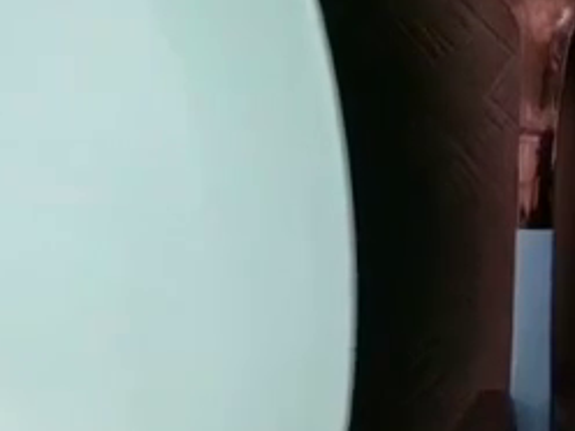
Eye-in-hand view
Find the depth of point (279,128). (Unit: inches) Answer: 4.7
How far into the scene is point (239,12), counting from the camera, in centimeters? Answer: 12.1
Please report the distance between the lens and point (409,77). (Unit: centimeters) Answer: 11.2
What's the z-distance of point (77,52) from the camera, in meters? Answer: 0.148
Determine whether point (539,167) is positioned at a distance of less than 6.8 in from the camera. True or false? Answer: true
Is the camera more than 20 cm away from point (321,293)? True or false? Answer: false
